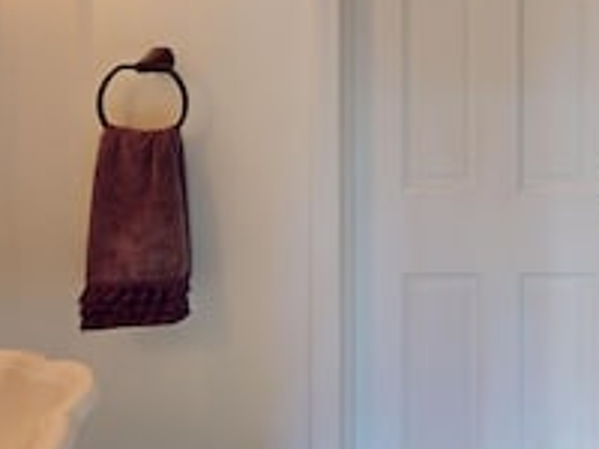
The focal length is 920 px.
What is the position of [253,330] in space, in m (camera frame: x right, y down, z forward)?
(-0.09, 0.23, 2.20)

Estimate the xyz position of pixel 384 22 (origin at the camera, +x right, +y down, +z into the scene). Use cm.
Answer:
(20, -47, 213)

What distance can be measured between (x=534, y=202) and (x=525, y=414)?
505 mm

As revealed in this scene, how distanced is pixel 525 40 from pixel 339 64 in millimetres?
435

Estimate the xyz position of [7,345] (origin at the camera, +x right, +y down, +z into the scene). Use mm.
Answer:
(-627, 258, 2304)

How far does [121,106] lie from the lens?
7.24ft

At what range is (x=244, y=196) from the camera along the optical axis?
2162mm

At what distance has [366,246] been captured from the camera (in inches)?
87.2

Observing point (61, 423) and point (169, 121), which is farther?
point (169, 121)

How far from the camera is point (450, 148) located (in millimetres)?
2145

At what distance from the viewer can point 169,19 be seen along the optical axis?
215 centimetres

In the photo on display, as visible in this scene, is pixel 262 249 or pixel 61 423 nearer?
pixel 61 423

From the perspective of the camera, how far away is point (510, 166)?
2.12 meters

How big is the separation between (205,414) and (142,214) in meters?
0.49

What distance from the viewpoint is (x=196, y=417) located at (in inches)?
88.4

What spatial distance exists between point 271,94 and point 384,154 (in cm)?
30

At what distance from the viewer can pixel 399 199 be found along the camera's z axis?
2.18m

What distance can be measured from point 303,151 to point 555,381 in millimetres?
801

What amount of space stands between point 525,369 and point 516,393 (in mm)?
61

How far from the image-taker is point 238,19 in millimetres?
2117
